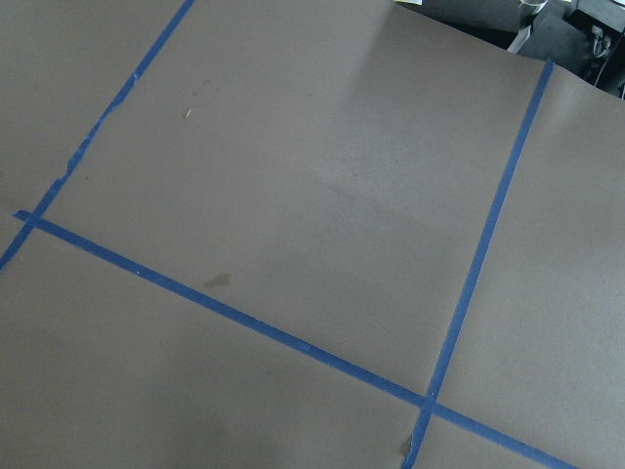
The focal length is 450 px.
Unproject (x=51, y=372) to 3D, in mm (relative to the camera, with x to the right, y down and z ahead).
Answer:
(-224, 119, 385)

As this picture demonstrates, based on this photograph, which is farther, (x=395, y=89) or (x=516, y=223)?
(x=395, y=89)

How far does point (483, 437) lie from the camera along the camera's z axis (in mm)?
396

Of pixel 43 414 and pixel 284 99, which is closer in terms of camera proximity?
pixel 43 414

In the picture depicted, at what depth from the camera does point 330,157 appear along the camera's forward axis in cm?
46.7

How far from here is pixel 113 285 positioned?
0.411 meters

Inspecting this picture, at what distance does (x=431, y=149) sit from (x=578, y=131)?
172mm

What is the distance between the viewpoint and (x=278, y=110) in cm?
47.9

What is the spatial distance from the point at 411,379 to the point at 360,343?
55 mm

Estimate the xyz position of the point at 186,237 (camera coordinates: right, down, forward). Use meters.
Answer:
(-0.121, 0.005, 0.430)

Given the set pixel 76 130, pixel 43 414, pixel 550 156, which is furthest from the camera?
pixel 550 156

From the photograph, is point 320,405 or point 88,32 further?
point 88,32

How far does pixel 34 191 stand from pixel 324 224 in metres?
0.280

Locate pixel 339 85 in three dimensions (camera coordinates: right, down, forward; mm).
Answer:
(28, -161, 494)

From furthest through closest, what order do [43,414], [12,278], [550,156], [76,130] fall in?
1. [550,156]
2. [76,130]
3. [12,278]
4. [43,414]

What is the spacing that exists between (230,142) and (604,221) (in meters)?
0.397

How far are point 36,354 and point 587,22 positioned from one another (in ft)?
2.505

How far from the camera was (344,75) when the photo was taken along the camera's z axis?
1.636ft

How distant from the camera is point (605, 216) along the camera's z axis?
47.1 centimetres

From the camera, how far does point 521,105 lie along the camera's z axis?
0.505m

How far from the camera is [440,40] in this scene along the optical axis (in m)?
0.522

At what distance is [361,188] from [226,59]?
0.207 m

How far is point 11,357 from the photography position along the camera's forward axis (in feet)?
1.266
